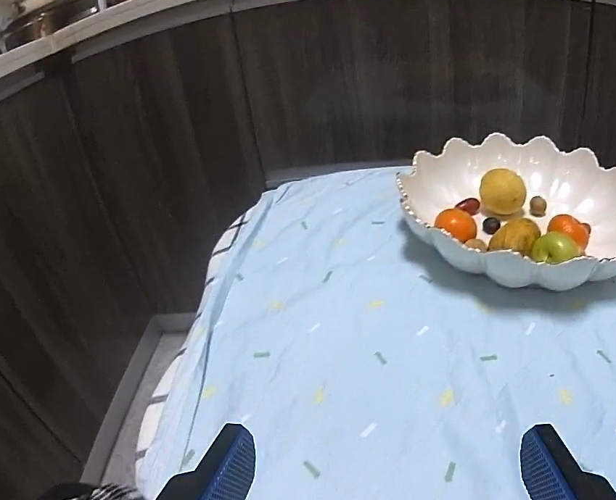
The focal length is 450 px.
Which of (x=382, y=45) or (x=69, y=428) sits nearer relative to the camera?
(x=382, y=45)

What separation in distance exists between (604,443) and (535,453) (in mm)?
226

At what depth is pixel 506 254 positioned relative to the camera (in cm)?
33.2

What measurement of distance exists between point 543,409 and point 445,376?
0.268 ft

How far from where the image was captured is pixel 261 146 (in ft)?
2.645

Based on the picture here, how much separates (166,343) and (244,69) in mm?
722

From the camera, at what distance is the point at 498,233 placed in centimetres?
40.4

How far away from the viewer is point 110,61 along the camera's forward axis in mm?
735

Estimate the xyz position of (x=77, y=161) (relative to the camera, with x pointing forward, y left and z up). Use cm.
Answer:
(83.2, 48.2, 19.4)

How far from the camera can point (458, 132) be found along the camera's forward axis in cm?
73.0

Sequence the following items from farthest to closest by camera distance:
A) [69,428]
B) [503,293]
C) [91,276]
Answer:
[91,276], [69,428], [503,293]

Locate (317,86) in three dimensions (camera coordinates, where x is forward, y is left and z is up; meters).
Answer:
(0.726, -0.008, 0.278)

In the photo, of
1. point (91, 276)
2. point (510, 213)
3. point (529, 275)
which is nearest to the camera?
point (529, 275)

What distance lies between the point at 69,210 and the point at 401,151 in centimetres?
65.1

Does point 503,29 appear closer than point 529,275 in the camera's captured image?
No

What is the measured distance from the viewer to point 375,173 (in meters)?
0.636

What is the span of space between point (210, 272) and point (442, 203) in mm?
281

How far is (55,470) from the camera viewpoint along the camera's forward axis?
66.8 cm

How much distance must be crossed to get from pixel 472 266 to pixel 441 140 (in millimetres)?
431

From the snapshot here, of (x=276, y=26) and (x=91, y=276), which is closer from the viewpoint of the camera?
(x=276, y=26)

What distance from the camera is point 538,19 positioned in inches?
23.02

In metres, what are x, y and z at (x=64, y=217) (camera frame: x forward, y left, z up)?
(0.794, 0.487, 0.080)

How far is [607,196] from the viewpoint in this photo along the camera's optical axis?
1.441ft
